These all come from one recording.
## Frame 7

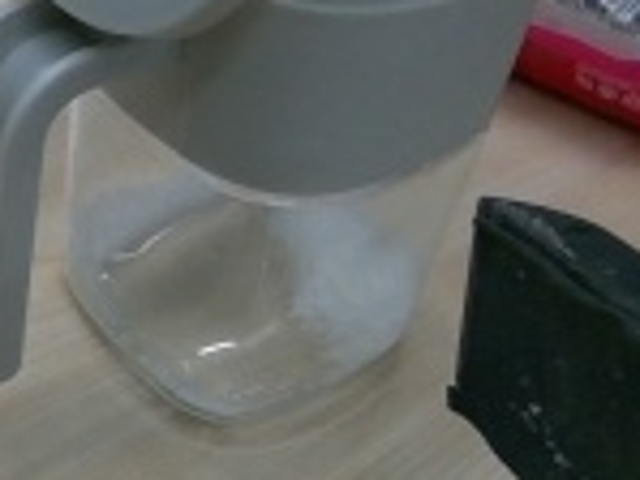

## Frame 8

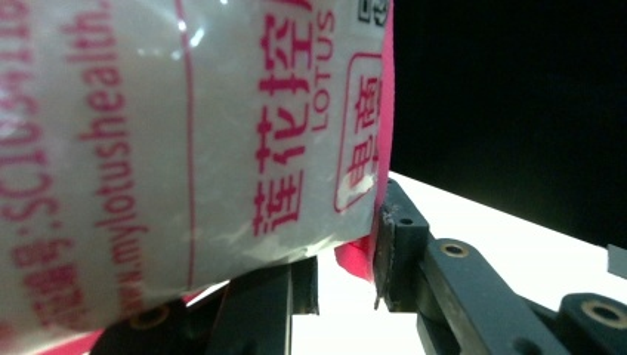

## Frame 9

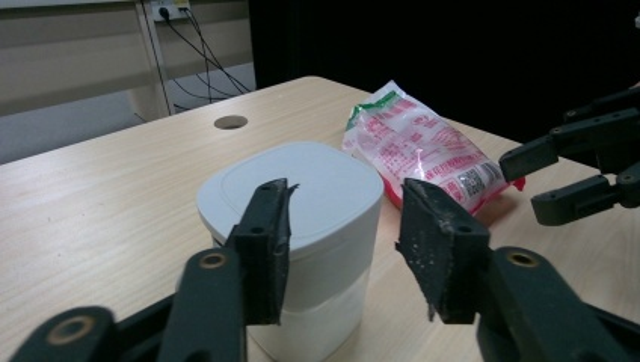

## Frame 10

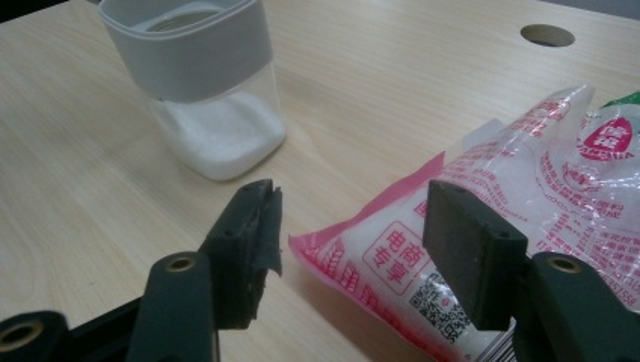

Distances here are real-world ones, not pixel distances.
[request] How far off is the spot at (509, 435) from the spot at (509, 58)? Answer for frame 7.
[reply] My estimate is 0.094 m.
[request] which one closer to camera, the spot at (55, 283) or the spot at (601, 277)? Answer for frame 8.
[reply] The closer one is the spot at (55, 283).
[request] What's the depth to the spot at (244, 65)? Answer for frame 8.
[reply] Roughly 0.044 m from the viewpoint.
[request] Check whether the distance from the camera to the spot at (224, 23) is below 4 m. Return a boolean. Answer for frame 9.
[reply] true
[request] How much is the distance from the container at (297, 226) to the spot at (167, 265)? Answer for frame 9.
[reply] Close to 0.178 m.
